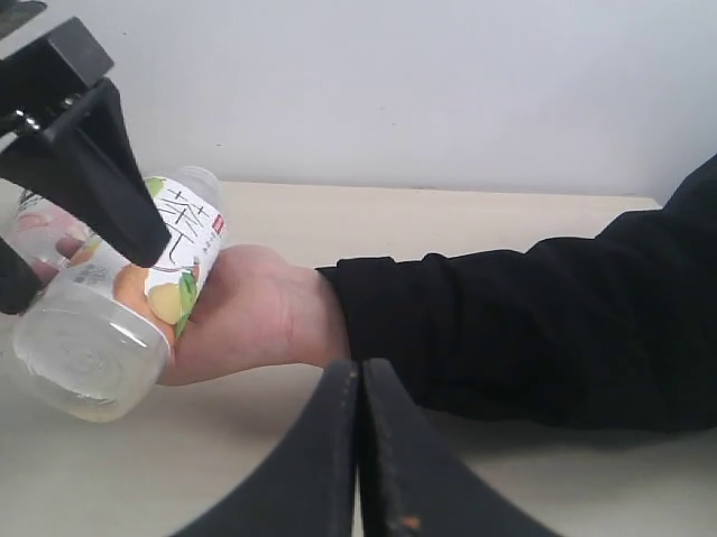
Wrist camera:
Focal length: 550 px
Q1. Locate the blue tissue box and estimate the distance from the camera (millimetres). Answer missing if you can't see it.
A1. missing

Q2. Point to the pale wall, then give the depth in millimetres. Answer missing if you can't see it.
A2. 393,89, 607 mm

Q3. How distant is the spot at pixel 652,378 from the black sleeve at 525,324 in millimetres? Digits only. Answer missing if you can't see it.
A3. 72

